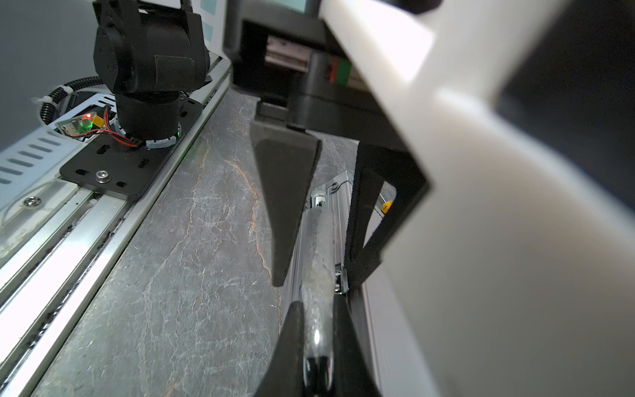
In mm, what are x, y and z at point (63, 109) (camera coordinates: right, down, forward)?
(-295, -92, 263)

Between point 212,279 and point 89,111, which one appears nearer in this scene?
point 212,279

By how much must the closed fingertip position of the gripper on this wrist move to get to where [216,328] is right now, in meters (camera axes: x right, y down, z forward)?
(-0.089, 0.066, 0.109)

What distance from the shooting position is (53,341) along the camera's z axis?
0.16 metres

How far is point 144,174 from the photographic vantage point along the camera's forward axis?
25.3 cm

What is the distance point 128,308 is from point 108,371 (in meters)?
0.04

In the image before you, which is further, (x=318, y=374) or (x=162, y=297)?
(x=162, y=297)

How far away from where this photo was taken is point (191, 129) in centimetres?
33.6

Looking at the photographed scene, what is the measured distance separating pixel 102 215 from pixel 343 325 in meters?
0.26

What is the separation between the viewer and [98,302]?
17.9cm

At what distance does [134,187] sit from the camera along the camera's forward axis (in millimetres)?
239

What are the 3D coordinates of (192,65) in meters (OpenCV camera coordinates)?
(-0.120, -0.119, 0.223)

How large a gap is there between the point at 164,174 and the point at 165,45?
134 mm

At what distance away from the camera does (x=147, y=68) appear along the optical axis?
197 mm

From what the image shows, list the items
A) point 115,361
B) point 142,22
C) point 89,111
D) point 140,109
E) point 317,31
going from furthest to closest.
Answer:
point 89,111, point 140,109, point 142,22, point 115,361, point 317,31

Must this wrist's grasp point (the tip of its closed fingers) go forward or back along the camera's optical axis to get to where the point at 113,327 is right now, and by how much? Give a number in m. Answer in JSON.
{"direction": "forward", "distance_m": 0.079}

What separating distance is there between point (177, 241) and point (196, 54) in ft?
0.59

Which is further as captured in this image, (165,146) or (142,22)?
(165,146)

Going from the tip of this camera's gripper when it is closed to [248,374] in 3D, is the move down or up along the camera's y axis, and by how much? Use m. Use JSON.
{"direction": "down", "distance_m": 0.098}

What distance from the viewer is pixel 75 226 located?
0.20 meters

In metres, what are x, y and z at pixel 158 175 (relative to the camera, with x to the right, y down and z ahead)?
(-0.186, -0.020, 0.268)

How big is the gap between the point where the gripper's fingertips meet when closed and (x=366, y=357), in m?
0.06

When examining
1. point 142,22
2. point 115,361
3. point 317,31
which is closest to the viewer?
point 317,31

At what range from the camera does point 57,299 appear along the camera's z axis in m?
0.17

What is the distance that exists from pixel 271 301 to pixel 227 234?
88 millimetres

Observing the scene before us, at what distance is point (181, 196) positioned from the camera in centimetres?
26.6

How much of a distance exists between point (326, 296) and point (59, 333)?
8.18 inches
